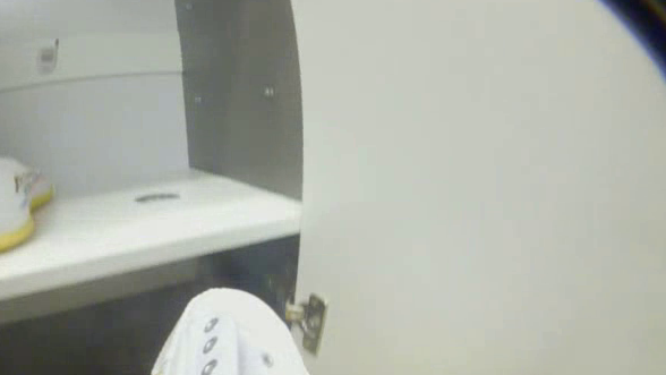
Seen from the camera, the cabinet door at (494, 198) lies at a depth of 18.5 centimeters.
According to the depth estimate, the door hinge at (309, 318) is 29.2 centimeters from the camera.
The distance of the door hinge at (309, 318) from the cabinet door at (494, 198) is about 19.2 centimeters.
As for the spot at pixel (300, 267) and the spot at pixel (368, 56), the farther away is the spot at pixel (300, 267).
